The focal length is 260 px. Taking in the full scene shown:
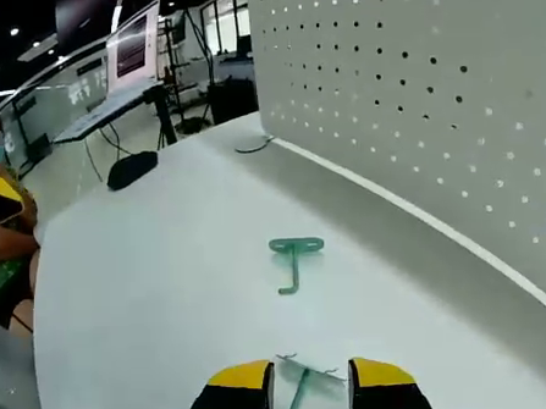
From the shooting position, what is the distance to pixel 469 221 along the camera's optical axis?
0.179m

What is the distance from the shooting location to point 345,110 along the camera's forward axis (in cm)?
25.5

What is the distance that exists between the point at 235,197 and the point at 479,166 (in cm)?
24.9

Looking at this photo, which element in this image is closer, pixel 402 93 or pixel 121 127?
pixel 402 93

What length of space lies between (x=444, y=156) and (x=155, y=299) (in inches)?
10.80

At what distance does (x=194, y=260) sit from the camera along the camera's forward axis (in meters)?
0.226

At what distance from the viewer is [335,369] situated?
0.425ft

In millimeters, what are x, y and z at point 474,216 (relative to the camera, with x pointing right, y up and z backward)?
(171, -5, -173)

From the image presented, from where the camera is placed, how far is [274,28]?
27.9 cm

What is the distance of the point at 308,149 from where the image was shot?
0.338 metres

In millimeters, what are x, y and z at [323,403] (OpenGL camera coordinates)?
(26, -116, -116)

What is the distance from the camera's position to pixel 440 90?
15.7 cm

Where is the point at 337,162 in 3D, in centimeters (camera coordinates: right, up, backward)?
(7.7, 5.1, -30.3)

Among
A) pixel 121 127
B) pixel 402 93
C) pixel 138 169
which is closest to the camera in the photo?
pixel 402 93

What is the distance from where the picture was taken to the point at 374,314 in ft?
0.520

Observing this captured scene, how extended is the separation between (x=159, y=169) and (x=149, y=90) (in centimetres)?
28.7

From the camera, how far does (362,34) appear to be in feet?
0.623

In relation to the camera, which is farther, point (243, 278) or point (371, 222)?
point (371, 222)

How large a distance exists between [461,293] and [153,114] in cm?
440.8

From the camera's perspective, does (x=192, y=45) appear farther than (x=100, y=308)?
Yes

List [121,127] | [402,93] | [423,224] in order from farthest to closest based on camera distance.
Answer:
[121,127] > [423,224] > [402,93]

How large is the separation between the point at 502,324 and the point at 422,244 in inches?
4.07

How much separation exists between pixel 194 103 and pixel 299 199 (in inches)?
173.12
